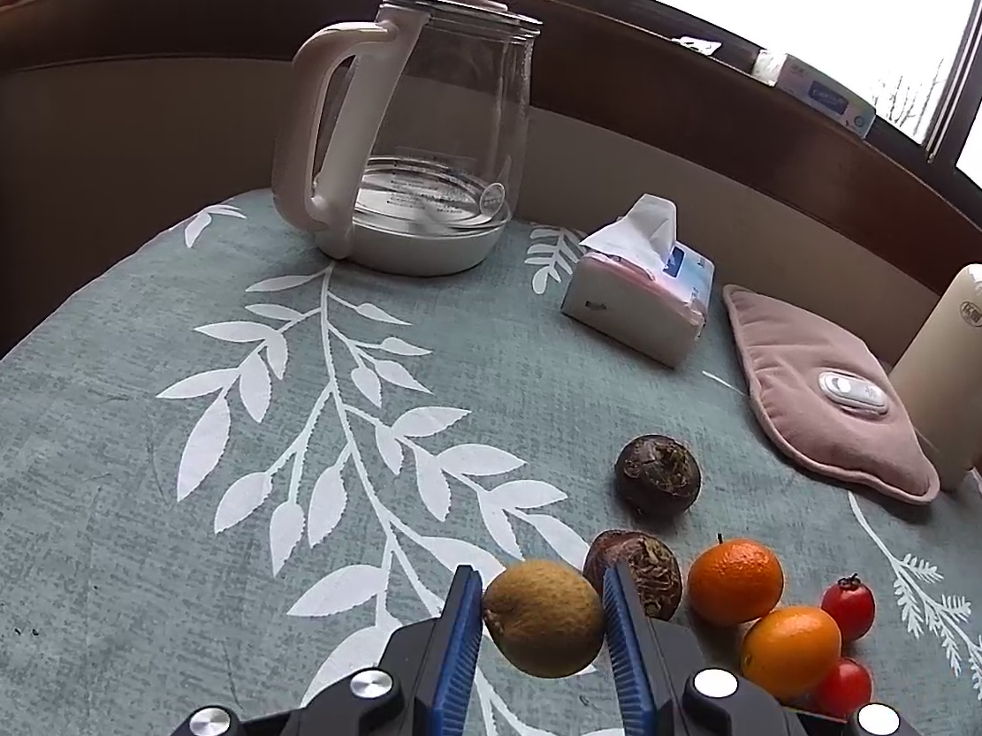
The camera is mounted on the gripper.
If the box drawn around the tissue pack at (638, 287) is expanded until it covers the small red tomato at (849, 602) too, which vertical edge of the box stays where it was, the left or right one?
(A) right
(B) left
(B)
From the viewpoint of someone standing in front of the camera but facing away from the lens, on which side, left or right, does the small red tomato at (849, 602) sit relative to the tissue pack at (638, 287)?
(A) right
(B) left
(A)
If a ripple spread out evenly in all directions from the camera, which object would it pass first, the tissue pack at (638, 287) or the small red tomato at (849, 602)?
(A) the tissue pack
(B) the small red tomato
(B)
